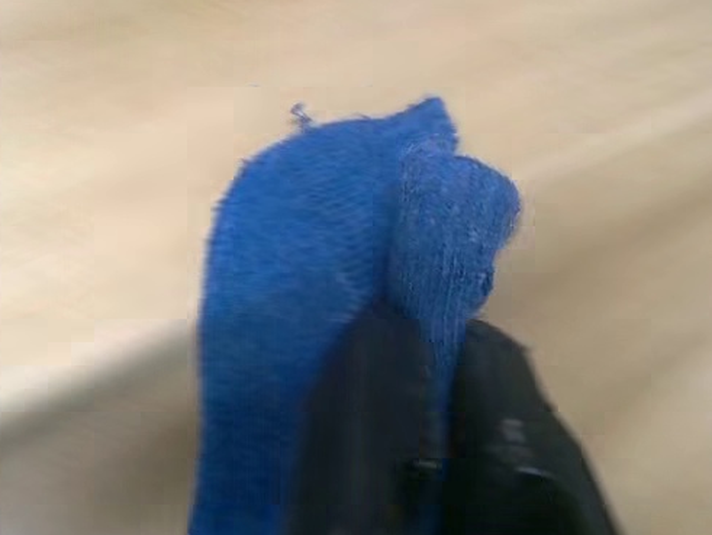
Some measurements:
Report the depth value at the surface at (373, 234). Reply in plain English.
The camera is 100mm from the surface at (373, 234).

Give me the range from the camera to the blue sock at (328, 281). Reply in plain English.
It's roughly 98mm from the lens.

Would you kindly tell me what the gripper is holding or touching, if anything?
The gripper appears to be holding a piece of blue fabric that looks like a sock.

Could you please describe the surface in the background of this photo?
It is a pale beige or cream surface, blurred, with some soft shadows across it.

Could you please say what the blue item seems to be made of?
It seems to be made of a soft knitted fabric.

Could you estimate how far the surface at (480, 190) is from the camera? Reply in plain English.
Around 93mm.

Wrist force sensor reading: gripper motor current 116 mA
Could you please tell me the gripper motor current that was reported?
116 mA

